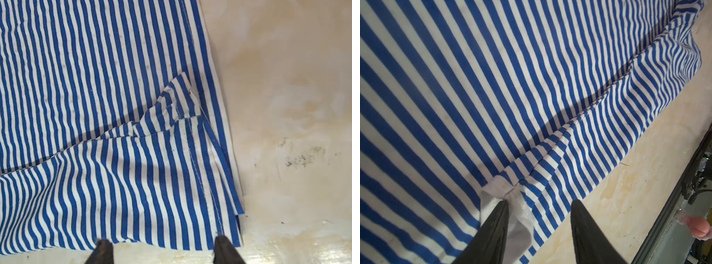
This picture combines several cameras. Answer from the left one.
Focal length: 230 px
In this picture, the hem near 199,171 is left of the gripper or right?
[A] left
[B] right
[B]
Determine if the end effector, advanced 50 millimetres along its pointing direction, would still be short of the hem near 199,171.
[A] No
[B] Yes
[B]
